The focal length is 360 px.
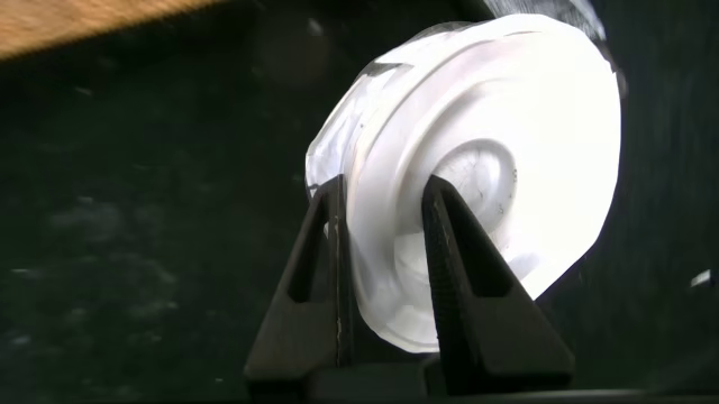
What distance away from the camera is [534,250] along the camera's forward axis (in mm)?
136

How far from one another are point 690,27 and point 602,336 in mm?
217

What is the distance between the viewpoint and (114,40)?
0.565 feet

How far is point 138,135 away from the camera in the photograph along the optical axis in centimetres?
17.7

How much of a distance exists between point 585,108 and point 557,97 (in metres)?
0.011

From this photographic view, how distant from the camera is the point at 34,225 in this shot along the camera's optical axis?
171mm

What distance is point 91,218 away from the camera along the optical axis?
6.93 inches

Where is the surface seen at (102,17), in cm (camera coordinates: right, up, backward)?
(-11.0, 8.1, -15.8)

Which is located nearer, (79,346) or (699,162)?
(79,346)

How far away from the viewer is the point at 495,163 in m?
0.127

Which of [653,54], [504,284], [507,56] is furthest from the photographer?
[653,54]

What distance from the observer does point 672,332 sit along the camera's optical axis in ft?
0.847

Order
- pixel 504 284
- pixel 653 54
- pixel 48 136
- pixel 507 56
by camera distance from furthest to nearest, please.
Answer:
pixel 653 54 → pixel 48 136 → pixel 507 56 → pixel 504 284

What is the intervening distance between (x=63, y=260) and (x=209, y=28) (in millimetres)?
134

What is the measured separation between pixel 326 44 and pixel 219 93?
62 millimetres

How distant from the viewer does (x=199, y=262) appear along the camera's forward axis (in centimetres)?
18.7

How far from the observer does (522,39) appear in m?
0.099

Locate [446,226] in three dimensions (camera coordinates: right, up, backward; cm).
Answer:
(2.4, -0.6, -9.3)

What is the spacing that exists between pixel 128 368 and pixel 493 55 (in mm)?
214

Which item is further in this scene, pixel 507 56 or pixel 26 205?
pixel 26 205

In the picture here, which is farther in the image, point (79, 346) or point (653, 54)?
point (653, 54)

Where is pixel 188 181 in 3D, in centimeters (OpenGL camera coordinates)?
(-8.3, 1.0, -18.3)

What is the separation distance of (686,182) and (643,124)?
0.057m
